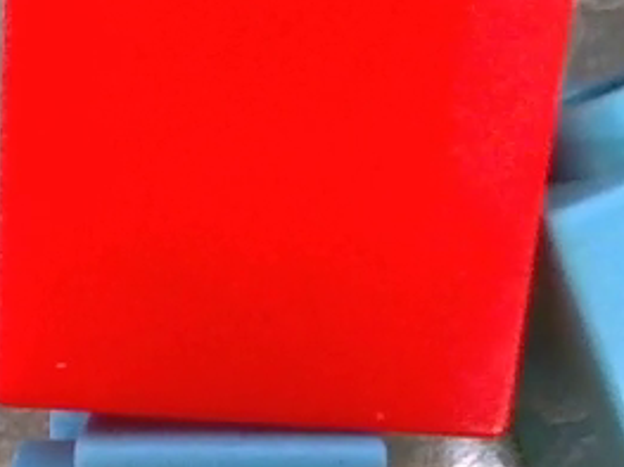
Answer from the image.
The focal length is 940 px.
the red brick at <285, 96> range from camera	5 centimetres
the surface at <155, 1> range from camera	5 centimetres
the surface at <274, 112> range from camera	5 centimetres
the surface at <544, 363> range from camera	7 centimetres
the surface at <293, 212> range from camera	5 centimetres
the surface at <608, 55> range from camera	9 centimetres
